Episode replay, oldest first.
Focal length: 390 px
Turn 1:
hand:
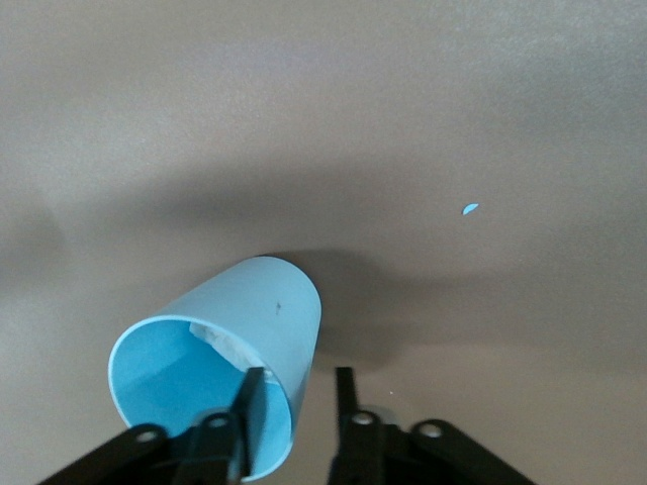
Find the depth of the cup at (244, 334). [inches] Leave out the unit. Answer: 5.0
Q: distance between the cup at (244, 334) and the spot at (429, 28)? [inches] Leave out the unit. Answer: 5.4
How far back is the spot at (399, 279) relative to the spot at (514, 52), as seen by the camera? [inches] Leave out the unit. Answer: 1.6
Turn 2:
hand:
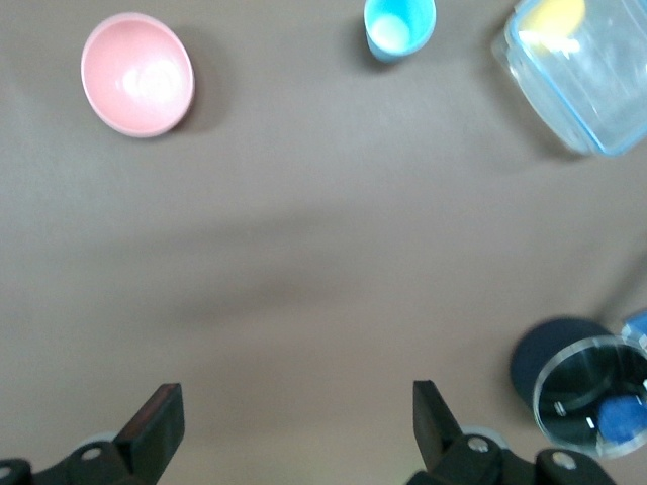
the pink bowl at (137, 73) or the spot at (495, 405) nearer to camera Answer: pink bowl at (137, 73)
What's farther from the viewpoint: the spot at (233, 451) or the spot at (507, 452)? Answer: spot at (233, 451)
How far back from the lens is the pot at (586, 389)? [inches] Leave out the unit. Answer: 22.0
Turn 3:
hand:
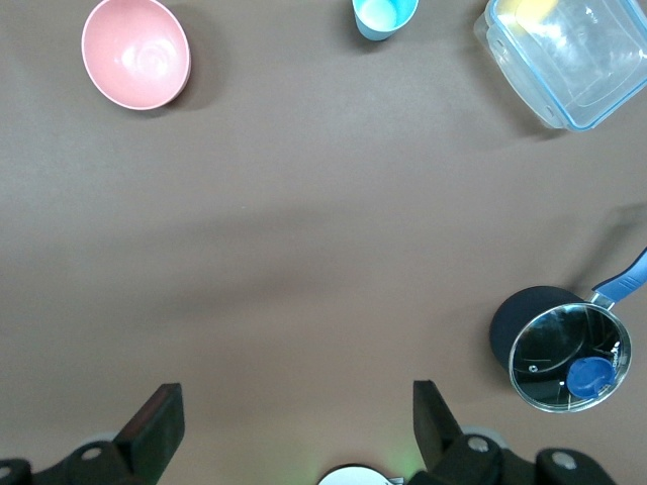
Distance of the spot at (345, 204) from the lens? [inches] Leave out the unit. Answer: 22.9
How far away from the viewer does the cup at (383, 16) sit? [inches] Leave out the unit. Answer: 20.5
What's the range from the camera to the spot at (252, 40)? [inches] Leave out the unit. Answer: 20.9
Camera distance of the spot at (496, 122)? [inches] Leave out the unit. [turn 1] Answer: 6.3
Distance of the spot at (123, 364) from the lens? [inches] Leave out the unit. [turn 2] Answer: 23.8
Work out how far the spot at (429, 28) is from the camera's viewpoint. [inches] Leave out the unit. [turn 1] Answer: 6.1
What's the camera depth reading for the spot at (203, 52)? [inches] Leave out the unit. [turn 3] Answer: 21.1
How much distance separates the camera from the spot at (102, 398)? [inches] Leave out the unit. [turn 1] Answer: 10.3
